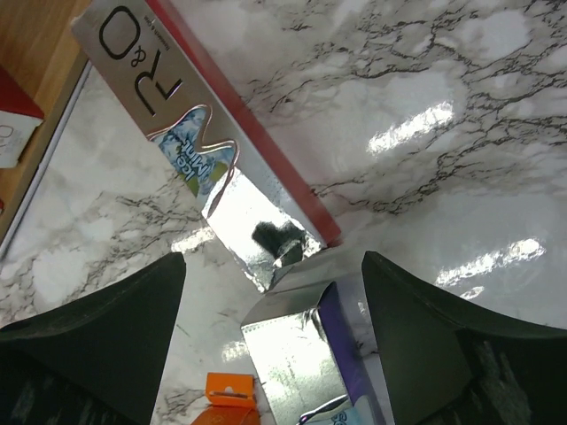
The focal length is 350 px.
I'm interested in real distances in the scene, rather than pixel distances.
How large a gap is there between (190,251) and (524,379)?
0.212 metres

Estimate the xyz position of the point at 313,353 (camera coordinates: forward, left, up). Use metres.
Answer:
(0.175, -0.014, -0.070)

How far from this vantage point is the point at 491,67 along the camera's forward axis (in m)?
0.169

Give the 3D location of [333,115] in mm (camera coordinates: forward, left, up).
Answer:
(196, -27, 56)

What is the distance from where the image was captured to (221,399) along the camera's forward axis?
24.1 cm

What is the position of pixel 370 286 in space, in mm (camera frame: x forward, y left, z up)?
(135, -33, -28)

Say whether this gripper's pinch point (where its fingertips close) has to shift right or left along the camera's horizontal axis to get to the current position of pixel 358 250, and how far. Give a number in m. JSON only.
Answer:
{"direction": "right", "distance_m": 0.048}

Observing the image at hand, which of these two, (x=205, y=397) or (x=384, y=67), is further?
(x=205, y=397)

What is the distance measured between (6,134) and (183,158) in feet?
0.471

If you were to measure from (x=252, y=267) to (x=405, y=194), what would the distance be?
0.091m

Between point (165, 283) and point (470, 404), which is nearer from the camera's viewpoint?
point (470, 404)

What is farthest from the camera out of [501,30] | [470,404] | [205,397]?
[205,397]

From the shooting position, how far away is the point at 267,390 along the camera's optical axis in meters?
0.186

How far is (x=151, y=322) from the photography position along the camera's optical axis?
0.113 metres

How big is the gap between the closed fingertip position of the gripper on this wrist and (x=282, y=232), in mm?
24

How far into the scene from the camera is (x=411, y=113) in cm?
18.3

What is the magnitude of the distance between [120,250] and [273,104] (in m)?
0.156

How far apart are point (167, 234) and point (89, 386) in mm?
170

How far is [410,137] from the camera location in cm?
18.4

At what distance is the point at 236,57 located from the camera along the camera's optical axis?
0.686 ft

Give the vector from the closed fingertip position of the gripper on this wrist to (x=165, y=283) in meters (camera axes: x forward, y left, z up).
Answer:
(-0.023, 0.038, -0.006)

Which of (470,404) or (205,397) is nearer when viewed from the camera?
(470,404)

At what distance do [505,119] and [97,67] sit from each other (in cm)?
21.9

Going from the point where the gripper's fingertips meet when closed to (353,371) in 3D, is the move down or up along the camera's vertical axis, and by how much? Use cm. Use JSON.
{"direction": "down", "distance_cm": 6.6}

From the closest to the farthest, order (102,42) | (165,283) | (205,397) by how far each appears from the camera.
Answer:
(165,283) < (102,42) < (205,397)

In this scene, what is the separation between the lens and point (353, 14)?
0.185 m

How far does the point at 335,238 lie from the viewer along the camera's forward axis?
205 millimetres
